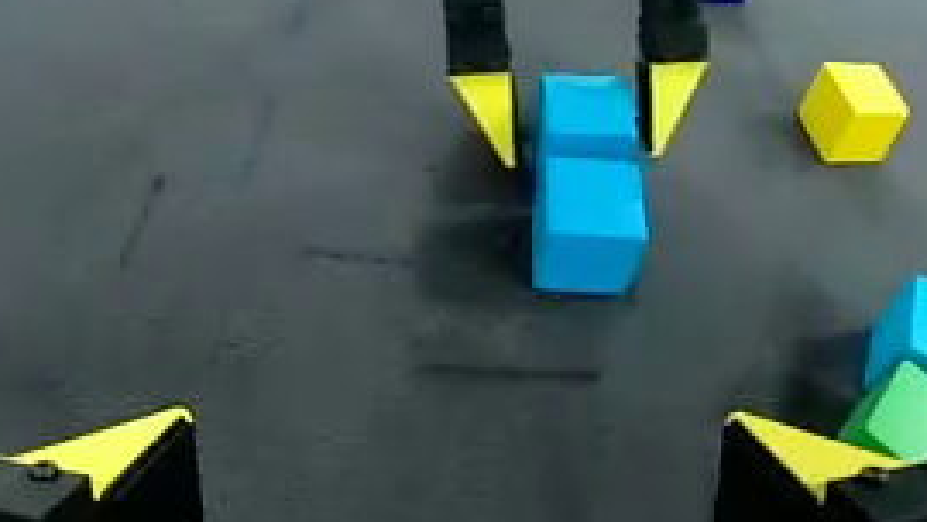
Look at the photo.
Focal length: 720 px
Q1. To reach the green cube seen at (908, 417), which way would the blue cube seen at (585, 231) need to slide across the image, right or left?
(A) right (B) left
A1. (A) right

Q2. Horizontal direction for moving the blue cube seen at (585, 231) to the yellow cube seen at (853, 111)? (left/right)
(A) left (B) right
A2. (B) right

Q3. Would the blue cube seen at (585, 231) be narrow enough to fit between fingers spread 20 mm apart?
(A) No (B) Yes
A3. (A) No

Q4. To put the yellow cube seen at (853, 111) at the green cube seen at (908, 417), which way in the frame must it move? Pick up or down.
(A) up (B) down
A4. (B) down

Q5. Where is the green cube seen at (908, 417) vertically in the frame compared to the blue cube seen at (585, 231), up or down?
(A) up (B) down
A5. (B) down

Q6. Does the yellow cube seen at (853, 111) have to move farther from or closer to the camera to get to the green cube seen at (908, 417)?
(A) farther (B) closer
A6. (B) closer

